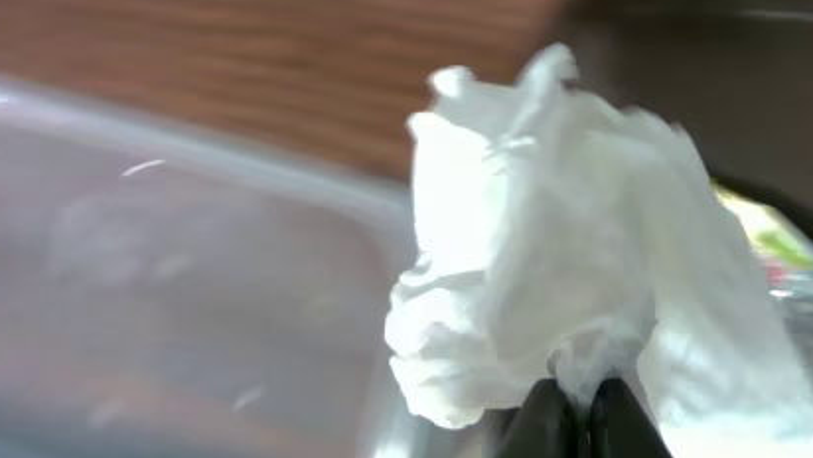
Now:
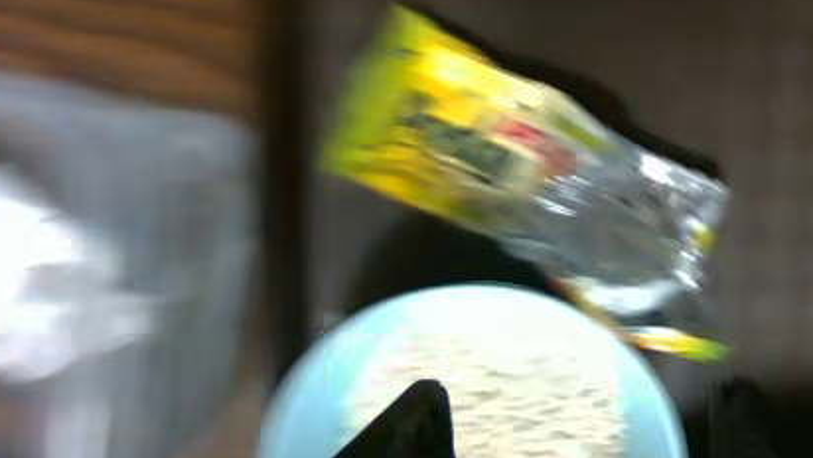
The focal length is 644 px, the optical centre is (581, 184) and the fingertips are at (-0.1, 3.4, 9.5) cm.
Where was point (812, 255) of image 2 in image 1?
out of view
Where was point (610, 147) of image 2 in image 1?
out of view
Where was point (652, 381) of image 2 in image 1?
out of view
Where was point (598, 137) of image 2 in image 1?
[802, 253]
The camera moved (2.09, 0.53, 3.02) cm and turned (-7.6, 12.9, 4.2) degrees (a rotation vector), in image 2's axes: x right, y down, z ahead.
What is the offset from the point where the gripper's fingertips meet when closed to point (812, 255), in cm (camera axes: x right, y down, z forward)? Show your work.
Same point in image 1: out of view, so can't triangulate
Estimated depth ≈ 22.6 cm
Right of the camera = (x - centre x) * depth / focal length = (812 - 581) * 22.6 / 644 = 8.1 cm
Down from the camera = (y - centre y) * depth / focal length = (255 - 184) * 22.6 / 644 = 2.5 cm
From the fingertips = (right, down, depth) - fingertips = (8.1, 2.5, 22.6) - (-0.1, 3.4, 9.5) = (8.2, -0.9, 13.1) cm
Between the fingers? no
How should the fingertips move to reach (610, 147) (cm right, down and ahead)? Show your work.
Same point in image 1: out of view, so can't triangulate
Estimated depth ≈ 21.1 cm
Right of the camera = (x - centre x) * depth / focal length = (610 - 581) * 21.1 / 644 = 1.0 cm
Down from the camera = (y - centre y) * depth / focal length = (147 - 184) * 21.1 / 644 = -1.2 cm
From the fingertips = (right, down, depth) - fingertips = (1.0, -1.2, 21.1) - (-0.1, 3.4, 9.5) = (1.1, -4.6, 11.6) cm
Between the fingers? no
